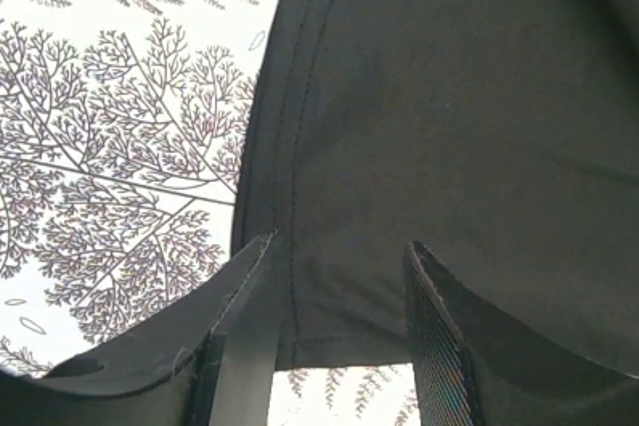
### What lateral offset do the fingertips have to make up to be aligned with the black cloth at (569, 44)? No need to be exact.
Right by 8 centimeters

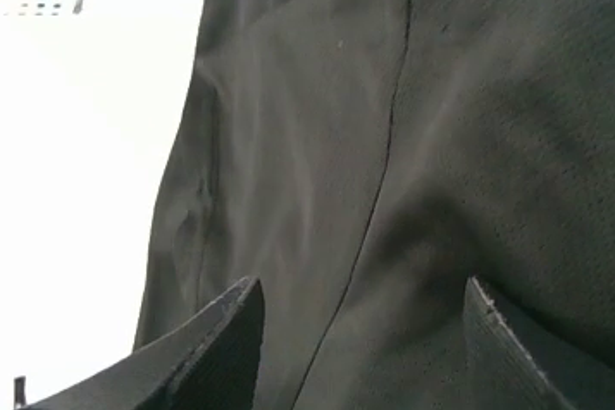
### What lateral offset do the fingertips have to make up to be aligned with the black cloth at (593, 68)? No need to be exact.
Right by 4 centimeters

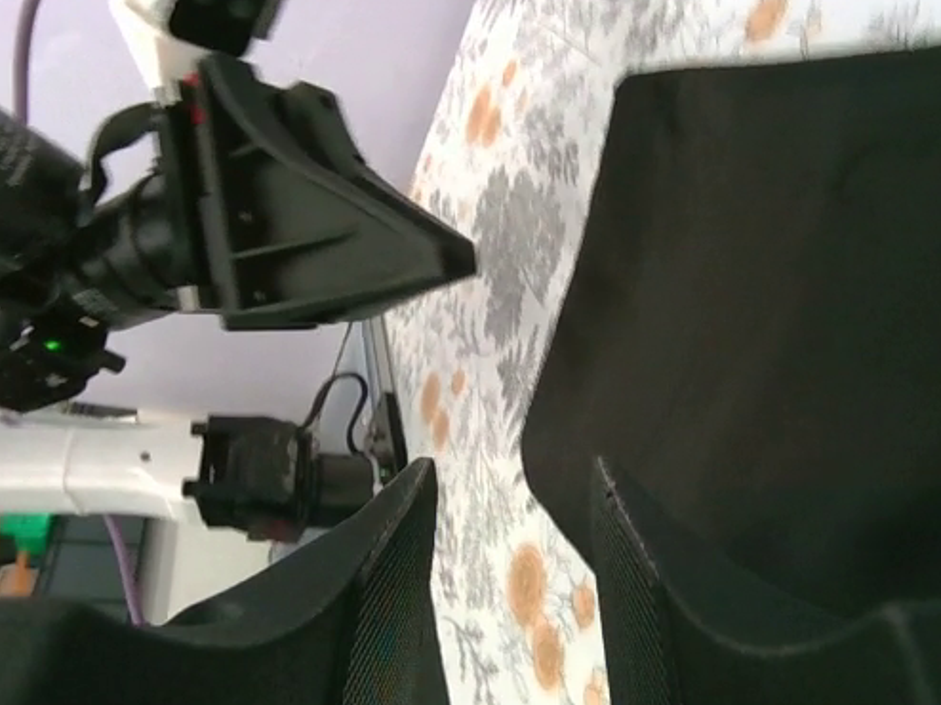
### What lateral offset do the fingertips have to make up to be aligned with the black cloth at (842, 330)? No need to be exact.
Right by 10 centimeters

